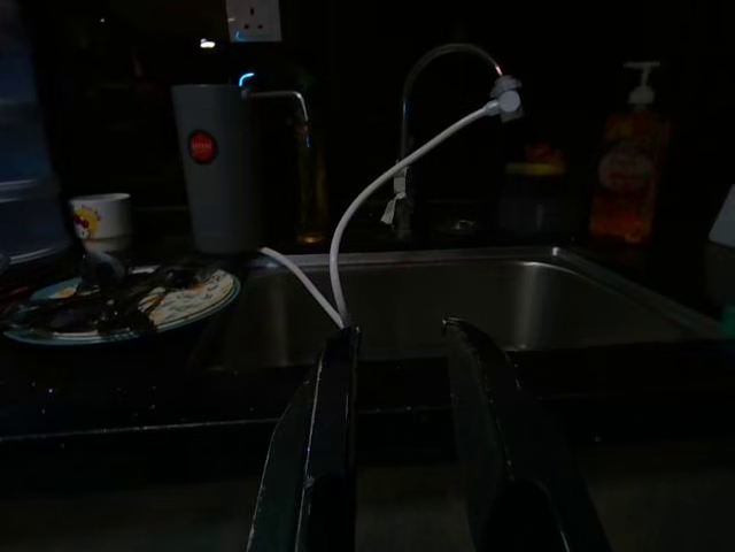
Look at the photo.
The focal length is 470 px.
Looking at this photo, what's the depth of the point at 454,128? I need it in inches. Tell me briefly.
From where the picture was taken, the point at 454,128 is about 25.6 inches away.

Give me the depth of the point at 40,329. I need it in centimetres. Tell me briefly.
The camera sees the point at 40,329 at a depth of 38.5 centimetres.

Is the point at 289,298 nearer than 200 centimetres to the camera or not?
yes

